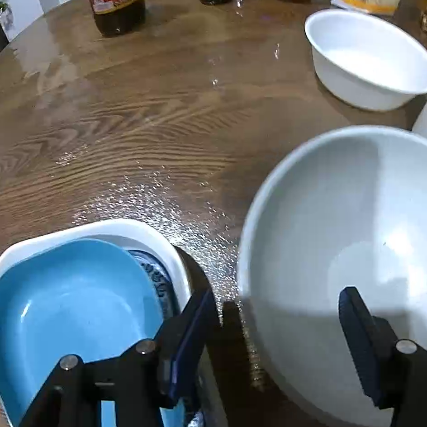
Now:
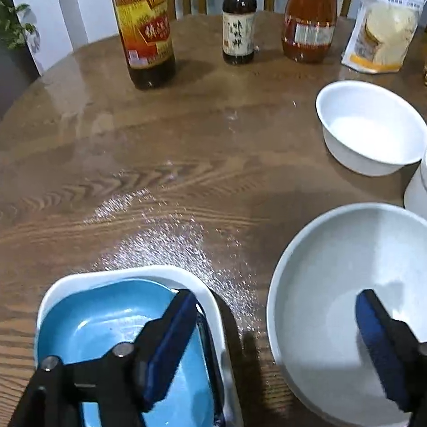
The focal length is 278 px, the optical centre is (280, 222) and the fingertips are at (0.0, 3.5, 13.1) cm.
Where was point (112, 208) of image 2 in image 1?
[68, 161]
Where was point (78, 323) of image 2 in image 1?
[27, 300]
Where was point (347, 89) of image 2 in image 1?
[339, 17]
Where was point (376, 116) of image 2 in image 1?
[374, 44]
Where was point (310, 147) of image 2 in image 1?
[299, 81]
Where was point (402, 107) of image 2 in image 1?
[402, 38]
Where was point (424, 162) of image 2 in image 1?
out of view
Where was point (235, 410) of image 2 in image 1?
[215, 402]
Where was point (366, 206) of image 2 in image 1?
[366, 131]
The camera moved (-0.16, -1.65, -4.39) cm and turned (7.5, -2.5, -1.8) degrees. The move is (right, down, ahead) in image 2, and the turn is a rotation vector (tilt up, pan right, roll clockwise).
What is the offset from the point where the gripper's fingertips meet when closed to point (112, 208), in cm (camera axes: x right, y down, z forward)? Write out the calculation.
Same point in image 1: (68, 161)
Lens distortion: too large to triangulate
Depth ≈ 22.2 cm
Right of the camera ≈ -15.4 cm
Down from the camera ≈ -1.3 cm
From the fingertips = (right, down, depth) - fingertips = (-15.4, -1.3, 22.2) - (0.0, 3.5, 13.1) = (-15.4, -4.8, 9.1) cm
Would the fingertips close on that exact spot? no
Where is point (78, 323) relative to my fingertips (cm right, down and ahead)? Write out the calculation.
Same point in image 1: (27, 300)
Lens distortion: too large to triangulate
Depth ≈ 15.4 cm
Right of the camera ≈ -14.7 cm
Down from the camera ≈ 7.3 cm
From the fingertips = (right, down, depth) - fingertips = (-14.7, 7.3, 15.4) - (0.0, 3.5, 13.1) = (-14.7, 3.8, 2.3) cm
Would the fingertips close on that exact spot? no
